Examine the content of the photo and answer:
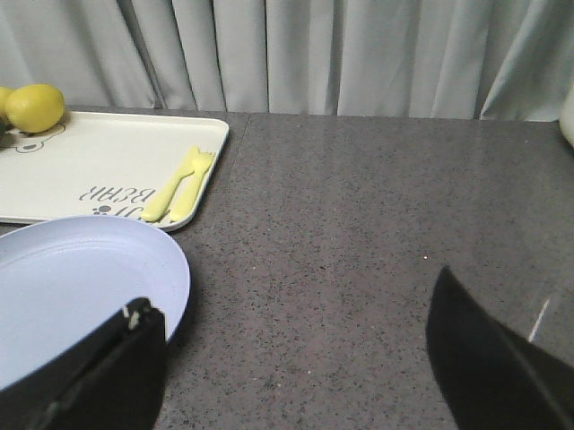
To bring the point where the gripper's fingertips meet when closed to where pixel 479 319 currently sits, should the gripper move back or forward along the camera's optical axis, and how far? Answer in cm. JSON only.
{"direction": "back", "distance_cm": 2.3}

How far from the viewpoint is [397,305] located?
1.309ft

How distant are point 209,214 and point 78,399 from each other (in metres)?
0.435

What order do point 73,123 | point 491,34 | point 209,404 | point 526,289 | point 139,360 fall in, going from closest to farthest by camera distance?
point 139,360 < point 209,404 < point 526,289 < point 491,34 < point 73,123

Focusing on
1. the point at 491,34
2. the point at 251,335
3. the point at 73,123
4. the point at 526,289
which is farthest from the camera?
the point at 73,123

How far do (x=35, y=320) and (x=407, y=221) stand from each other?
37.9 cm

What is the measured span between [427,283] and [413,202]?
13.1 centimetres

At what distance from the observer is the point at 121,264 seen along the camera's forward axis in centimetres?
43.2

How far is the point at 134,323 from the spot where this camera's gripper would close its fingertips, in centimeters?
4.1

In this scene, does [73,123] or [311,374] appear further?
[73,123]

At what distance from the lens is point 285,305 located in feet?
1.308

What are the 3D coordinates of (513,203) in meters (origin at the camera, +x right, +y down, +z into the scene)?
(0.270, -0.001, 0.524)

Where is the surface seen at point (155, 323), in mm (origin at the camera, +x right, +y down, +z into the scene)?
(-32, 29, 109)

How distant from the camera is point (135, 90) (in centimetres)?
73.0

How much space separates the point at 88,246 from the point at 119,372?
39.3 cm

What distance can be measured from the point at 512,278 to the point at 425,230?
0.096 meters

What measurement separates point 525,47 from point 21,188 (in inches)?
27.43

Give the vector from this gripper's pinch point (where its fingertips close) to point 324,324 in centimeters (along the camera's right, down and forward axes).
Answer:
(3.1, 7.1, 26.4)

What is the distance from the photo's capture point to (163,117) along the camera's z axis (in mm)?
677

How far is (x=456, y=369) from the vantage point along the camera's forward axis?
0.098m

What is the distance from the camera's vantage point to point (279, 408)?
32.0 cm

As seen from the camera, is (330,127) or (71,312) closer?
(71,312)

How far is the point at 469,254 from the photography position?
453 millimetres

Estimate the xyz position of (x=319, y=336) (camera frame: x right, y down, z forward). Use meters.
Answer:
(0.030, 0.110, 0.371)

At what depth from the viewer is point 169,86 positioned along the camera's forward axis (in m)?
0.714

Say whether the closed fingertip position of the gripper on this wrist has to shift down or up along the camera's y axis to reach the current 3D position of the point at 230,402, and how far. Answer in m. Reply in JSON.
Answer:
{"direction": "down", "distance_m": 0.113}

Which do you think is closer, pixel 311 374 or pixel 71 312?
pixel 311 374
